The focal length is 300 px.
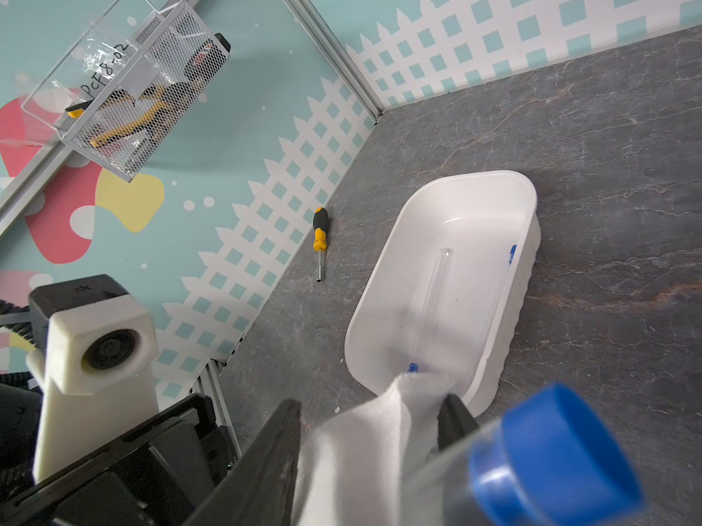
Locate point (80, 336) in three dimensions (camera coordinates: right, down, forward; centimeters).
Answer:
(-10.7, 2.7, 12.4)

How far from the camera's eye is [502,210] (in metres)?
0.337

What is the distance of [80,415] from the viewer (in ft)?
0.479

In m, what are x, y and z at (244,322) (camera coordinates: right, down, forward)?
(-0.261, 0.136, 0.745)

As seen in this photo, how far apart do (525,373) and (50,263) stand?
0.738 metres

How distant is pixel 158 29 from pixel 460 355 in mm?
569

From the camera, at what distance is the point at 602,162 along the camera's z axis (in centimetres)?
30.1

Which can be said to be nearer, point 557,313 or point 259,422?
point 557,313

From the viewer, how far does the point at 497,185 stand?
12.36 inches

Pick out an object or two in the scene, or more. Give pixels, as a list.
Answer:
- side-wall tube [511,253]

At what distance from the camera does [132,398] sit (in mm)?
163

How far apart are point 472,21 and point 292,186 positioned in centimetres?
48.5

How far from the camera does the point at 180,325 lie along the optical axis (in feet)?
2.194

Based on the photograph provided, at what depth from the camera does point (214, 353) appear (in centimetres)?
72.1

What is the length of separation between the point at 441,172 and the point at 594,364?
12.96 inches

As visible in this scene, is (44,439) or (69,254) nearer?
(44,439)

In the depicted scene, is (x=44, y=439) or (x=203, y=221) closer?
(x=44, y=439)

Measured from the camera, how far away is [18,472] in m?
0.167
